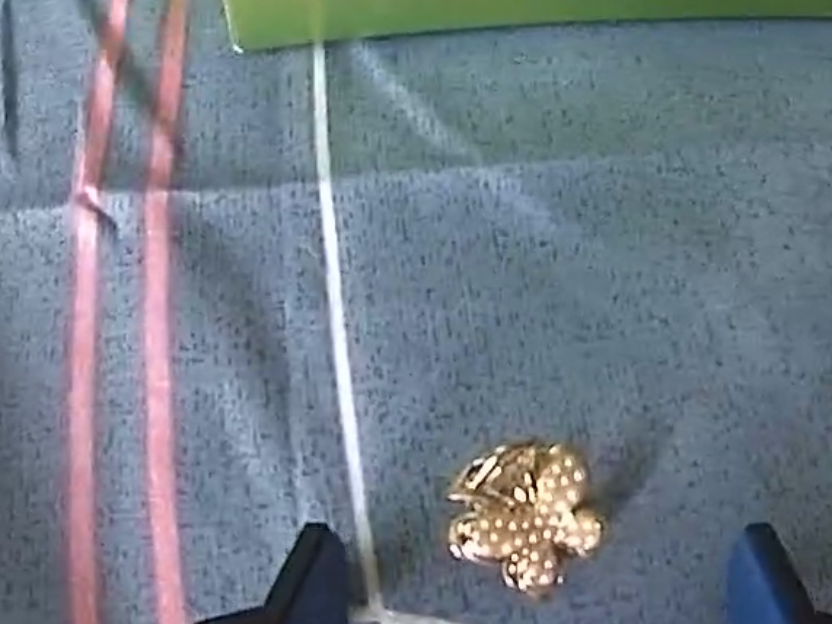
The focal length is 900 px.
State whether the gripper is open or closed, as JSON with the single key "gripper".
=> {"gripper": "open"}
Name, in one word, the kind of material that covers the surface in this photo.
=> Fabric
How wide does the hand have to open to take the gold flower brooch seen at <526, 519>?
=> about 0.023m
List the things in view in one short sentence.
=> There is a shiny gold ornament, two reddish strips, a thin white line, part of a green object and two dark gripper tips on a blue-grey cloth.
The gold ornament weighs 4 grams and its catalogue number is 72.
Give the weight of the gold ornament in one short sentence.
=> The gold ornament weighs 4 grams.
